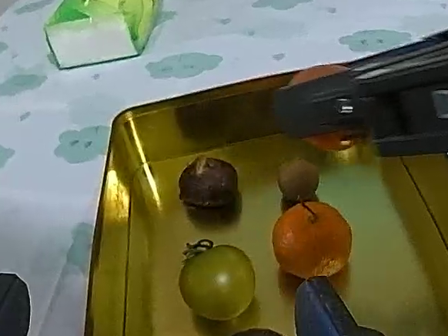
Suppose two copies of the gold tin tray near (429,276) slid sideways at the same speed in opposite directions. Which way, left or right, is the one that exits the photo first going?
right
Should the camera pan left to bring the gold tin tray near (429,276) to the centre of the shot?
no
